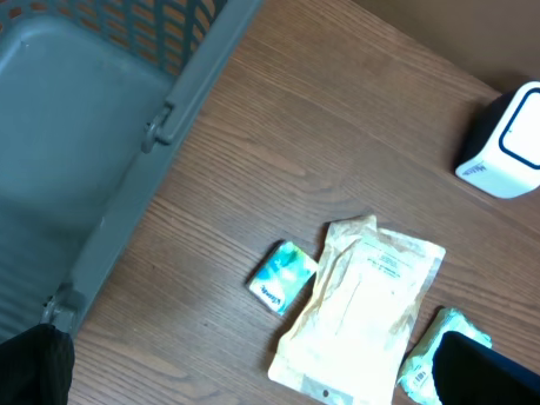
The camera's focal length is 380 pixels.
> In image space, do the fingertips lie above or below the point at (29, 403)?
above
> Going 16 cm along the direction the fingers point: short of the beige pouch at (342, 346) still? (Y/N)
Y
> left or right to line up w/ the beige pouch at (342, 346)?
right
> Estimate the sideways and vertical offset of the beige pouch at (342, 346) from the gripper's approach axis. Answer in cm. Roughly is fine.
11 cm right, 26 cm down
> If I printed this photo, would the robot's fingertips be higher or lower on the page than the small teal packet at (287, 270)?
lower
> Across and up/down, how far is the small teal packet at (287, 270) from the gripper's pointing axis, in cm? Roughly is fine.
4 cm right, 18 cm down
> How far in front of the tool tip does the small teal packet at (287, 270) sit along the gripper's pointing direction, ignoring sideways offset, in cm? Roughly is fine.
30 cm
